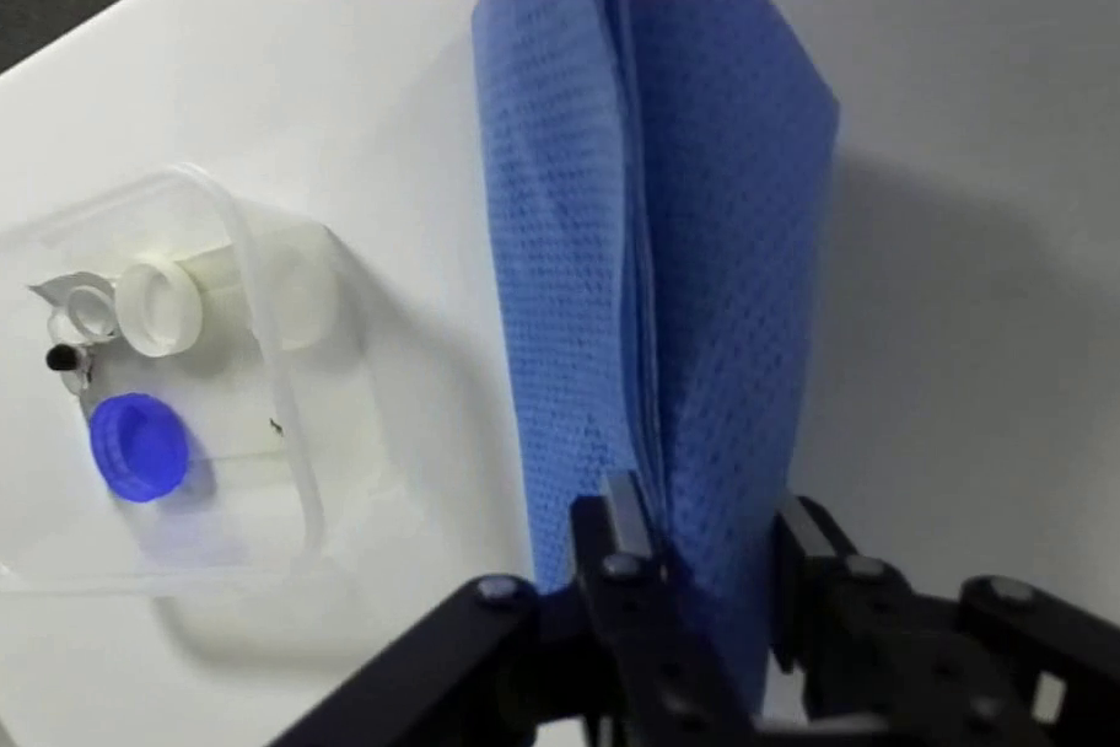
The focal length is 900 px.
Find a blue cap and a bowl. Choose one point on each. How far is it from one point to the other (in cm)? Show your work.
Blue cap: at (141, 449), depth ≈ 30.7 cm
Bowl: at (10, 477), depth ≈ 36.5 cm
Gap across the image ≈ 8.0 cm
Depth gap = 36.5 - 30.7 = 5.8 cm
Distance = sqrt(gap across the image^2 + depth gap^2) = sqrt(8.0^2 + 5.8^2) = 9.9 cm
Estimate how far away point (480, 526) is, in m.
0.272
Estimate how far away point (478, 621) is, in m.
0.114
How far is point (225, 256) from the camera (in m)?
0.283
